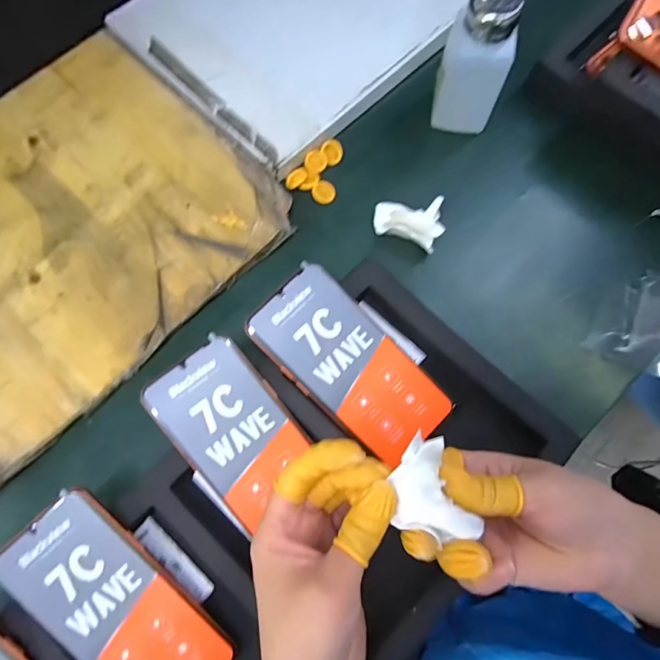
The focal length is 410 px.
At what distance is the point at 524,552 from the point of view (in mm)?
220

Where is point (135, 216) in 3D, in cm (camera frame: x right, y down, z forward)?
(-17.4, -9.8, 38.4)

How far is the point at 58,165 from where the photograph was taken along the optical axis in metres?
0.406

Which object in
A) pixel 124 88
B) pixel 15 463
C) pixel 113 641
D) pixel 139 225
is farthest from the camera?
pixel 124 88

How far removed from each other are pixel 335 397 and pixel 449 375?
0.097 metres

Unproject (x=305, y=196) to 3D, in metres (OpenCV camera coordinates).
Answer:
(-0.023, -0.121, 0.397)

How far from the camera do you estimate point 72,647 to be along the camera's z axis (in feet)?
0.854

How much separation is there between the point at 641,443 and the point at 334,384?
106.4cm

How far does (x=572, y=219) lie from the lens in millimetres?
392

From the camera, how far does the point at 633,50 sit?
0.356 meters

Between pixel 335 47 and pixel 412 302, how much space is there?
281mm

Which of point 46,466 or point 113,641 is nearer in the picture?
point 113,641

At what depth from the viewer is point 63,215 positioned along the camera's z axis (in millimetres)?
388

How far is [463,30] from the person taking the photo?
348 mm

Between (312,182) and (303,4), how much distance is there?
215mm

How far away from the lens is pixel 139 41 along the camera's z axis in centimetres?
44.1

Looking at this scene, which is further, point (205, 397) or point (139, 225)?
point (139, 225)

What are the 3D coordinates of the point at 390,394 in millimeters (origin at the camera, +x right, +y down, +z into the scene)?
(47, 52, 314)

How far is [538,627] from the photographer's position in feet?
0.913

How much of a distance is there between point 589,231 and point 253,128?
0.325 m

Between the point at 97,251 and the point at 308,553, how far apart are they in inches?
12.53

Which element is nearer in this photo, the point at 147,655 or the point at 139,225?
the point at 147,655

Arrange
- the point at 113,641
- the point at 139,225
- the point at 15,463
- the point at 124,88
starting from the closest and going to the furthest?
1. the point at 113,641
2. the point at 15,463
3. the point at 139,225
4. the point at 124,88
